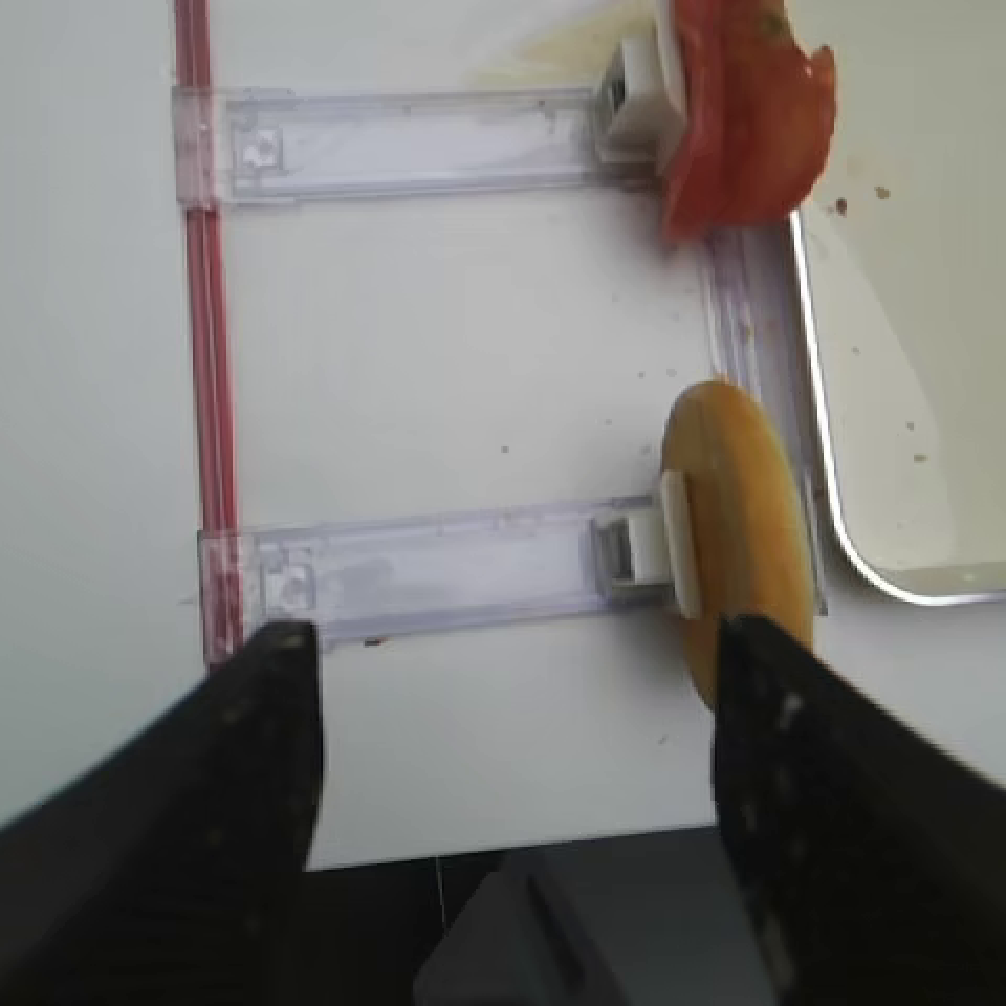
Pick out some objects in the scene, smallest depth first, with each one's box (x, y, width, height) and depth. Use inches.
round yellow toy slice: [662, 384, 153, 324], 9.3 in
red toy food slice: [664, 0, 172, 241], 11.4 in
red strip: [174, 0, 67, 654], 12.5 in
clear plastic rail: [174, 88, 648, 574], 13.0 in

